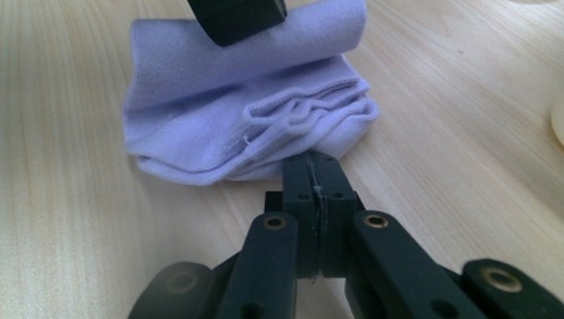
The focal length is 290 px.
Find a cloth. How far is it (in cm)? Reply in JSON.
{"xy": [237, 105], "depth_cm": 11.0}
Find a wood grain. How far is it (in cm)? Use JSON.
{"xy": [452, 165], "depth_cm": 12.0}
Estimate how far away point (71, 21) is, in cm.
17.9
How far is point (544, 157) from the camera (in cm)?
12.1
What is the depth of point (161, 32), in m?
0.09
